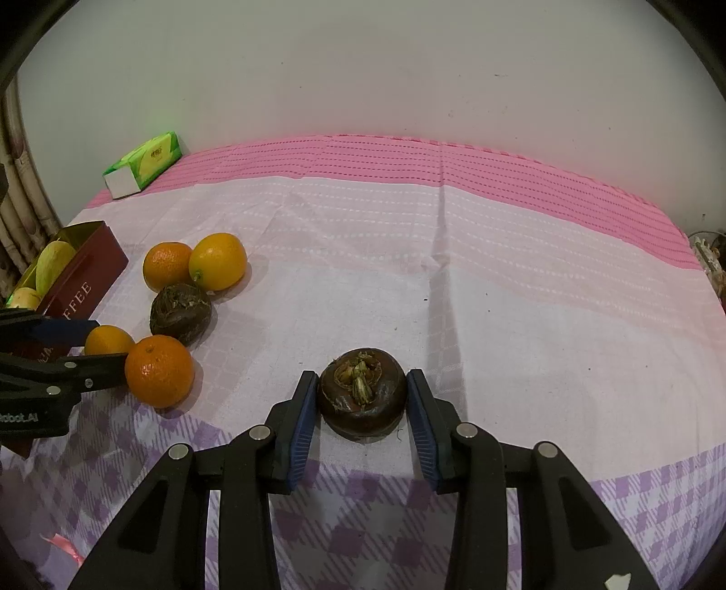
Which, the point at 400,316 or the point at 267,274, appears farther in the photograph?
the point at 267,274

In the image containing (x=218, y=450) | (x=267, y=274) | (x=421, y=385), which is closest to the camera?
(x=218, y=450)

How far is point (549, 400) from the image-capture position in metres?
0.11

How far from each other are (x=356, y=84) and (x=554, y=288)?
34.8 cm

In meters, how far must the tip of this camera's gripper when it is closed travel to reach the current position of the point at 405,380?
0.03

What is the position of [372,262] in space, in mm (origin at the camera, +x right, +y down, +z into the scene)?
(8, -29, 179)

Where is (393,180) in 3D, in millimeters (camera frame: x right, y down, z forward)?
(32, -125, 255)

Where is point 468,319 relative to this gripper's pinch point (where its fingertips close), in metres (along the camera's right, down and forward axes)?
(0.057, -0.030, 0.013)

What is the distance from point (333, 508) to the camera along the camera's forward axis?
0.299ft

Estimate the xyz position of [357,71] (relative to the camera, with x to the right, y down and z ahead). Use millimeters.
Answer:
(-4, -317, 276)

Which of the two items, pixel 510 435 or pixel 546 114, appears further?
pixel 546 114

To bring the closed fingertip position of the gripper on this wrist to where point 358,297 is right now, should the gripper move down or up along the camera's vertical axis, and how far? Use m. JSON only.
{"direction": "up", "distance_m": 0.043}

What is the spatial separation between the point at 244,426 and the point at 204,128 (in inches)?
19.37

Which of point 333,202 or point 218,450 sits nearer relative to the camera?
point 218,450

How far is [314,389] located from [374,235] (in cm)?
12.7

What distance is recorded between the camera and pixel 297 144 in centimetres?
33.8

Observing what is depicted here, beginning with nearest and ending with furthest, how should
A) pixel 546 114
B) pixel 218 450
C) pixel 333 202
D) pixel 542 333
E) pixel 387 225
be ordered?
pixel 218 450
pixel 542 333
pixel 387 225
pixel 333 202
pixel 546 114

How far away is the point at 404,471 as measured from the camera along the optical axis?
10.1 cm

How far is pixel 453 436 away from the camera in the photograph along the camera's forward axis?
0.242 feet

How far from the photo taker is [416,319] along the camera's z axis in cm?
14.8

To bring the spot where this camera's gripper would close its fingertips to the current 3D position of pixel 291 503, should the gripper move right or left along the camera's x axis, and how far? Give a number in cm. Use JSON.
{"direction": "left", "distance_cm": 3.0}

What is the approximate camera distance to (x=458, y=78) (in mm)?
256

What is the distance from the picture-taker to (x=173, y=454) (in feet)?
0.20

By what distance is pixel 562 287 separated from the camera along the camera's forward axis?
0.530ft

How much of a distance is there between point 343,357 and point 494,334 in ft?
0.27

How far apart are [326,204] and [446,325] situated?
15.3 centimetres

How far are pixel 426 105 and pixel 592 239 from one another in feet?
0.88
